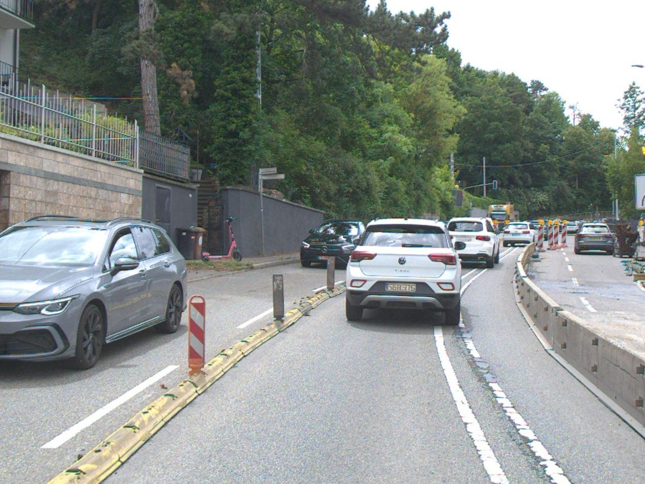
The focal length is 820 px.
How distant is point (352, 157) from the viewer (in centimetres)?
4168

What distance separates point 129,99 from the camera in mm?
38680

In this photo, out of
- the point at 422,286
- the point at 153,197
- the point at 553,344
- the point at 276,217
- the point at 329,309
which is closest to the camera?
the point at 553,344

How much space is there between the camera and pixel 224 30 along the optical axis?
24965 millimetres

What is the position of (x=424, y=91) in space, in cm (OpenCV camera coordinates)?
(797, -1125, 6346)

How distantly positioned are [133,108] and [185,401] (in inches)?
1307

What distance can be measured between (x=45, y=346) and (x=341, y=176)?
32180mm

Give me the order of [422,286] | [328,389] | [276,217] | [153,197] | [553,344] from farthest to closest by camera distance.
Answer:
[276,217] > [153,197] > [422,286] > [553,344] > [328,389]

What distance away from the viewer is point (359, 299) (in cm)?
1172

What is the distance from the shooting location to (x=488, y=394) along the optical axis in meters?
7.43

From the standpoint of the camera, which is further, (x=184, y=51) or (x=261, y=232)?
(x=184, y=51)

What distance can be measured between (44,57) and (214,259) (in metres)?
21.9

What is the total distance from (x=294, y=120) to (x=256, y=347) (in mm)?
25332

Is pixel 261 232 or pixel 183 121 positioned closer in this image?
pixel 261 232

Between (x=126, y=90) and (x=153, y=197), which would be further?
(x=126, y=90)

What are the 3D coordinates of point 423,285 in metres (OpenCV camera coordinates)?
(1.43, 0.59, 11.53)

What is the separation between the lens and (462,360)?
30.5ft

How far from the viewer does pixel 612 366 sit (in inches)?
294

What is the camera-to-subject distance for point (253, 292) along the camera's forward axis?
1698cm

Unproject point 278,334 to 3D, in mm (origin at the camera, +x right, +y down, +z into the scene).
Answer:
(-582, 1177, 11006)

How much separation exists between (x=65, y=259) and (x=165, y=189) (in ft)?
43.8

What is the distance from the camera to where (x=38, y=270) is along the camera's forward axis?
8644 millimetres

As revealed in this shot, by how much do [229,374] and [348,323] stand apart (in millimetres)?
4393
